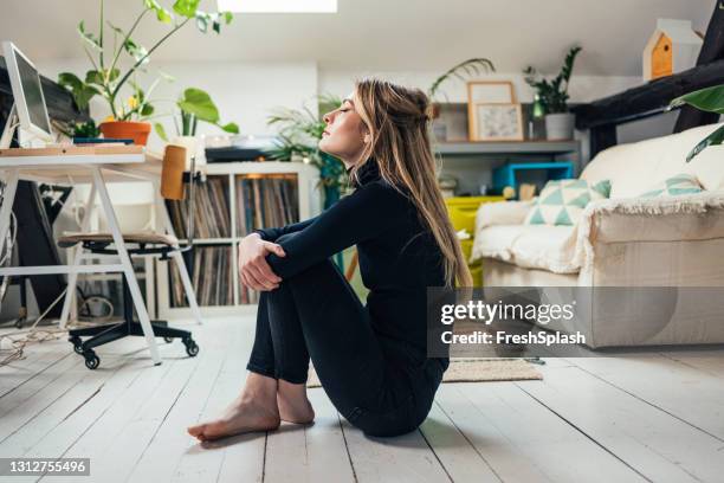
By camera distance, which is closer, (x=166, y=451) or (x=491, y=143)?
(x=166, y=451)

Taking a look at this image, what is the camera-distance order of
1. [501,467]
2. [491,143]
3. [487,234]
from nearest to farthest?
[501,467]
[487,234]
[491,143]

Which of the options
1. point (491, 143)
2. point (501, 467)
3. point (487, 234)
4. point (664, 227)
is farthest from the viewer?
point (491, 143)

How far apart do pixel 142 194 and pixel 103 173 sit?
45.8 inches

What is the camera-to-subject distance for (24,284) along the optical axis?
330cm

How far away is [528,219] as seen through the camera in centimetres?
347

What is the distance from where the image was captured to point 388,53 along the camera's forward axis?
4.13m

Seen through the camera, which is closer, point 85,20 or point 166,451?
point 166,451

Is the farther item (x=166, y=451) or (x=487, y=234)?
(x=487, y=234)

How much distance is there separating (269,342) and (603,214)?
1.35 m

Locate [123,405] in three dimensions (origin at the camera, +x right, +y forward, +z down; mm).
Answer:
(-662, 1775, 455)

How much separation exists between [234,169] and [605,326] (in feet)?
7.08

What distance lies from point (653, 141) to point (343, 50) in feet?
6.30

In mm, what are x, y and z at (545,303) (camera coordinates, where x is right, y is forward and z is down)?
(767, 2668, 259)

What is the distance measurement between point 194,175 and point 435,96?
1.96 metres

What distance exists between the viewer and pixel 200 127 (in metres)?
3.95

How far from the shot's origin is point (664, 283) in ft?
7.49

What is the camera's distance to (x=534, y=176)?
4582 mm

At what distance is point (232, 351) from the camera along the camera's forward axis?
2.55 meters

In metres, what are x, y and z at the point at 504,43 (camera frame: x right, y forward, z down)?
(0.92, 4.11, -1.27)

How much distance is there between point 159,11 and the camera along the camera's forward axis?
2.94m

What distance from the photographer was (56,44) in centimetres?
374

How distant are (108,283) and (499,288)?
223 centimetres
